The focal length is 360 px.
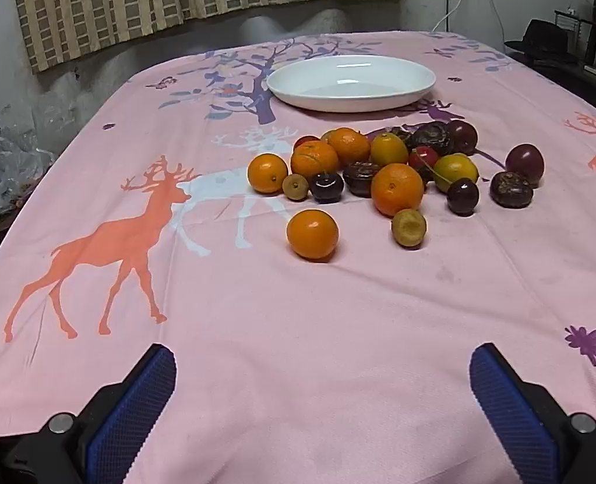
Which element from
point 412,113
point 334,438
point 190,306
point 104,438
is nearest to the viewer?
point 104,438

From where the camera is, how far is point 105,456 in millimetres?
63

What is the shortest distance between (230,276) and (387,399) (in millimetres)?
143

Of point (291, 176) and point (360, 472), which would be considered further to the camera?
point (291, 176)

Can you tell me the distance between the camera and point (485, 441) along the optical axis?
135 millimetres

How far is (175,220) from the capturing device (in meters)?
0.32

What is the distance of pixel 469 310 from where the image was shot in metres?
0.20

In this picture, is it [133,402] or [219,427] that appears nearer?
[133,402]

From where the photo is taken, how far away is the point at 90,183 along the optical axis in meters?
0.39

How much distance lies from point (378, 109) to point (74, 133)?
3.972 ft

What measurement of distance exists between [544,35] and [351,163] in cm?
134.2

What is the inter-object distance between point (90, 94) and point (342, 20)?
1.03m

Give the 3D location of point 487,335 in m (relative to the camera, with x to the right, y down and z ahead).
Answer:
(0.111, 0.055, 0.185)

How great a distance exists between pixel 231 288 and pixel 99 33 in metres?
1.28

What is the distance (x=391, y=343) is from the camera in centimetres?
19.5

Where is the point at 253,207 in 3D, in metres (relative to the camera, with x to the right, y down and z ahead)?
(-0.041, -0.031, 0.321)

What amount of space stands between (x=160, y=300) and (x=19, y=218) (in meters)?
0.28

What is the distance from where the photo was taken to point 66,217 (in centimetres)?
34.6

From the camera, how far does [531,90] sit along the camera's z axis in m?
0.48

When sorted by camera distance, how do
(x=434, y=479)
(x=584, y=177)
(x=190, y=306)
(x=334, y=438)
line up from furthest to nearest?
(x=584, y=177), (x=190, y=306), (x=334, y=438), (x=434, y=479)

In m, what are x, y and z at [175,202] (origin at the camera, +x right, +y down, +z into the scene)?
(-0.121, -0.039, 0.340)

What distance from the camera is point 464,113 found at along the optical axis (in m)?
0.44

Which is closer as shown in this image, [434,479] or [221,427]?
[434,479]
